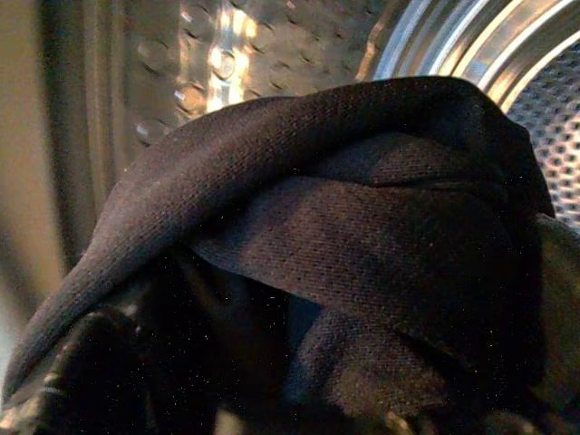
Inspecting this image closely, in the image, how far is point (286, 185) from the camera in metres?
0.065

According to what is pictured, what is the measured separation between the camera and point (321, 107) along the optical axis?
0.065m

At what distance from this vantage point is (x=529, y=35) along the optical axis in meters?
0.378

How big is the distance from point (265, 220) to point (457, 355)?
40 mm

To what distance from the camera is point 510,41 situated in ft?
1.272

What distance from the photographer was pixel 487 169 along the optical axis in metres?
0.071

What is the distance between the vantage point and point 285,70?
361 mm

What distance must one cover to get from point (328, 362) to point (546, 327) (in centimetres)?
4.0

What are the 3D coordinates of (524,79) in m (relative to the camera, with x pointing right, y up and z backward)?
(0.260, 0.149, -0.405)

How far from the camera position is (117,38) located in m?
0.232

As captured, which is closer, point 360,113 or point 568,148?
point 360,113

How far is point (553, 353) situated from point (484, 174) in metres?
0.034

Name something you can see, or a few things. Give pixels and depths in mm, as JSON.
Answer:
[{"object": "drum", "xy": [218, 62], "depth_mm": 313}]

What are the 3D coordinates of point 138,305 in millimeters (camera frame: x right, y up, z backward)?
(-27, -16, -65)

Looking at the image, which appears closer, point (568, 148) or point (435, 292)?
point (435, 292)

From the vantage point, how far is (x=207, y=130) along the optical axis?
0.078 metres

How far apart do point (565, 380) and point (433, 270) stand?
0.093 feet
